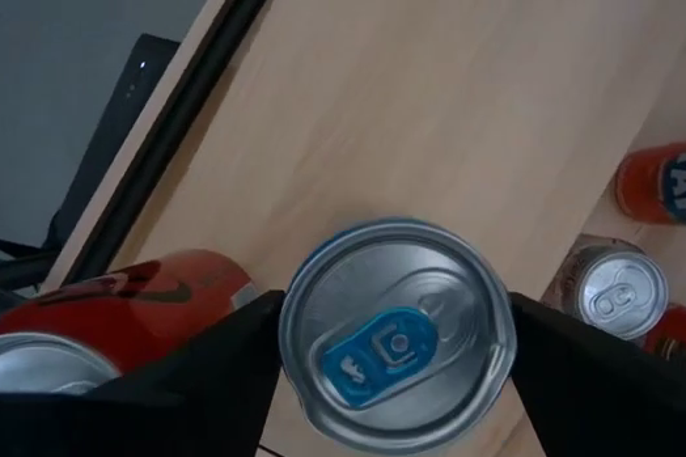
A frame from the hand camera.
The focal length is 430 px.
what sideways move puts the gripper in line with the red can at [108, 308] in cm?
7.8 cm left.
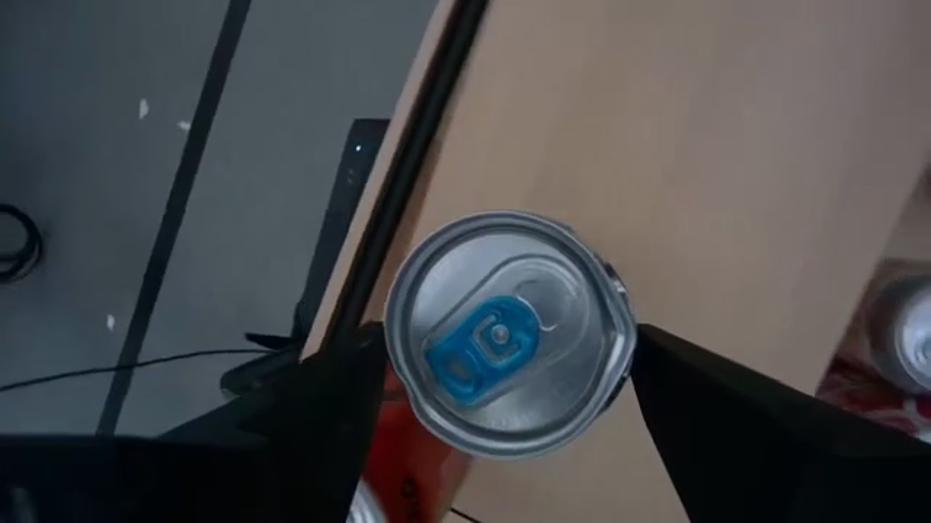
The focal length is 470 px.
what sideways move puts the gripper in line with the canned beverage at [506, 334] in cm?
0.2 cm left.
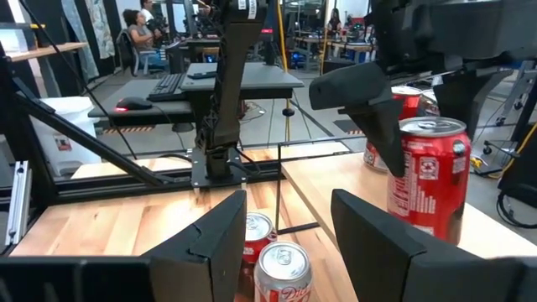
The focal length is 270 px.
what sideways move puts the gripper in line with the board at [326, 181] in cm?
7.6 cm right.
